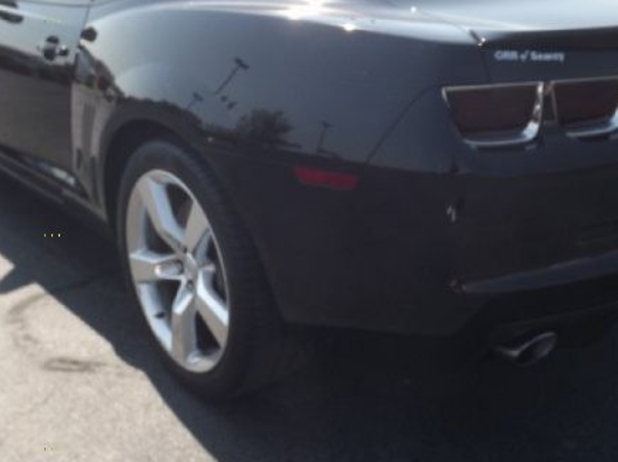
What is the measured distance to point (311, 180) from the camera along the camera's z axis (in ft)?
7.85

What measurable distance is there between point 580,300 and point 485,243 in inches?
11.9

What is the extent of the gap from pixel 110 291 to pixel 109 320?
0.88 ft

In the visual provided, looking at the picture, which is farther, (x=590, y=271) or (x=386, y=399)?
(x=386, y=399)

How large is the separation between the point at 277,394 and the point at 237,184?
79 cm

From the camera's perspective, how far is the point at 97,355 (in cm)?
331

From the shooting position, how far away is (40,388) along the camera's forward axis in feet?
10.2

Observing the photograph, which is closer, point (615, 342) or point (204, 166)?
point (204, 166)

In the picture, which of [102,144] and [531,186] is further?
[102,144]

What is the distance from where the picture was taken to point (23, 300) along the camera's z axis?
3762 millimetres

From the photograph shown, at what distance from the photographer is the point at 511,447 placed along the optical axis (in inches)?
107

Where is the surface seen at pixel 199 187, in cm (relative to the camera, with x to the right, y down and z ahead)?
(-31, -12, 274)

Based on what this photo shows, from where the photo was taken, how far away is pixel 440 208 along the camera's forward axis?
2.20 m

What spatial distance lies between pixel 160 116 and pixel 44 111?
106cm

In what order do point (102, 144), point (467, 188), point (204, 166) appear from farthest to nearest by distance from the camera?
1. point (102, 144)
2. point (204, 166)
3. point (467, 188)

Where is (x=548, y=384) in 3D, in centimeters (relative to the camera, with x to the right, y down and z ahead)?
(75, 48, 304)

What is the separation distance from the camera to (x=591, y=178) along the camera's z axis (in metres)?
2.26

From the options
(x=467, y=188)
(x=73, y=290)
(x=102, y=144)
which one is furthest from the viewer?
(x=73, y=290)

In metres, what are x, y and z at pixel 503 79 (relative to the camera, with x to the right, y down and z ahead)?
(0.45, -0.35, 2.18)

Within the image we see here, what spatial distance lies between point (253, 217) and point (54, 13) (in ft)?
5.23

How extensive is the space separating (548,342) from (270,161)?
2.76 ft

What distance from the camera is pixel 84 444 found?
280 cm

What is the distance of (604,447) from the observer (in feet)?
8.85
